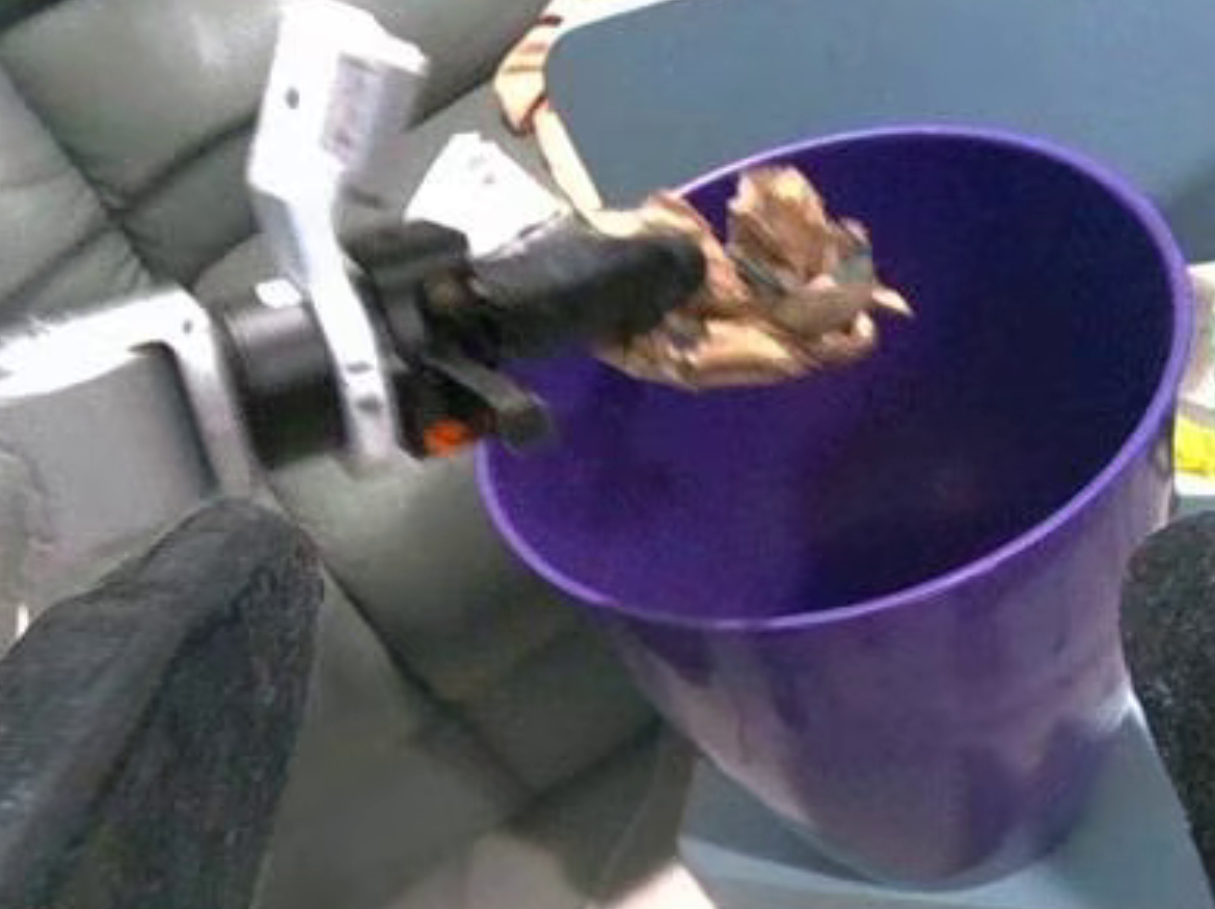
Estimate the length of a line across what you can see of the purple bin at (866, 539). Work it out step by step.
Physical span ≈ 25.3 cm
Edges: (670, 720), (1176, 254)
Apparent span = sqrt((1176 - 670)^2 + (720 - 254)^2) = 688 px
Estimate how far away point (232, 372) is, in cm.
32.0
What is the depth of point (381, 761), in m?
0.914
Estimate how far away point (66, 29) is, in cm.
109.7
